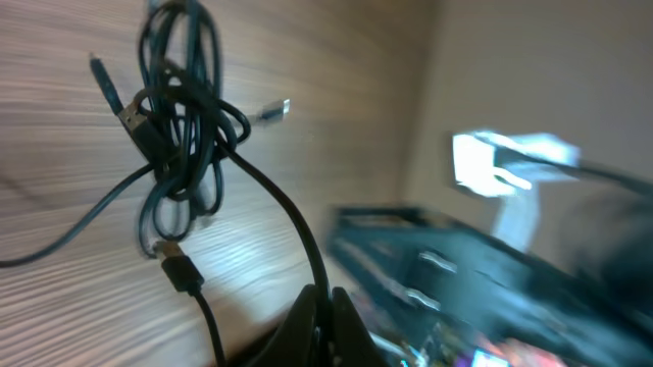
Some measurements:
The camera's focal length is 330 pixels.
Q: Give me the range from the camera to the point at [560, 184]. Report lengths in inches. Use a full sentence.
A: In camera coordinates, the point at [560, 184] has a depth of 29.0 in.
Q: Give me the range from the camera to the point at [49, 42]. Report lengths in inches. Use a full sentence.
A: In camera coordinates, the point at [49, 42] has a depth of 8.8 in.
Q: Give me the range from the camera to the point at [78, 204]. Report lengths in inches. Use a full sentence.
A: In camera coordinates, the point at [78, 204] has a depth of 10.3 in.
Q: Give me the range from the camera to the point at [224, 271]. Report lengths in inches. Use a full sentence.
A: In camera coordinates, the point at [224, 271] has a depth of 16.6 in.
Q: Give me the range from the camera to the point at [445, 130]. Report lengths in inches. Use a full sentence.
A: In camera coordinates, the point at [445, 130] has a depth of 33.4 in.
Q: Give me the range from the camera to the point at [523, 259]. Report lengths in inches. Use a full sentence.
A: In camera coordinates, the point at [523, 259] has a depth of 7.3 in.
